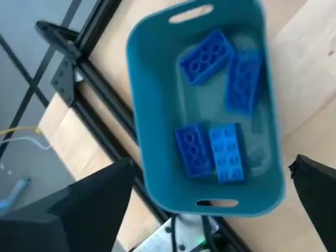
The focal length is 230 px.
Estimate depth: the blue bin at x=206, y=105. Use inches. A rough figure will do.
About 11 in
